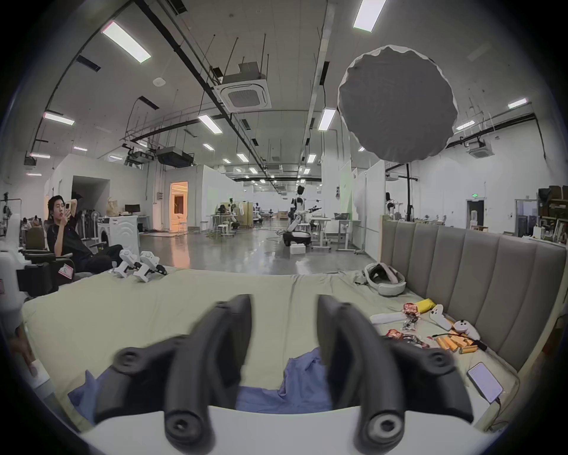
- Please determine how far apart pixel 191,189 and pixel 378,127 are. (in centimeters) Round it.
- 737 centimeters
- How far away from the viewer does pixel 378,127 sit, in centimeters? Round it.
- 89 centimeters
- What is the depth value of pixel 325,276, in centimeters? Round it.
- 100 centimeters
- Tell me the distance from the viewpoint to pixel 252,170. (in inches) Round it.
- 300 inches
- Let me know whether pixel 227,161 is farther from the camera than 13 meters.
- no
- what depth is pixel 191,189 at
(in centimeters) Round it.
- 650 centimeters
